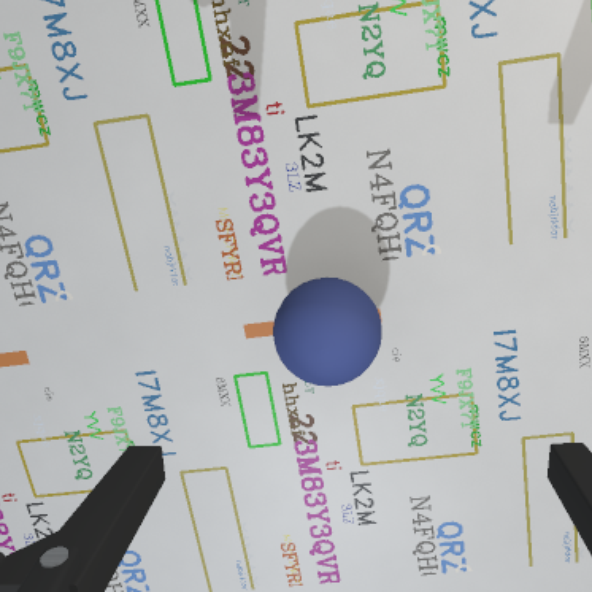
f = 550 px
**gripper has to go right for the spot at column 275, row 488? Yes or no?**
no

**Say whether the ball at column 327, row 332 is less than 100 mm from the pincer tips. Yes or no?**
yes

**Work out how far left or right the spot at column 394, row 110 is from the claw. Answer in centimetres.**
right 1.5 cm

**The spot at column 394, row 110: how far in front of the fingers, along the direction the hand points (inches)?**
4.0 in

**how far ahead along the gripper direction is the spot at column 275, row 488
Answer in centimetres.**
10.3 cm

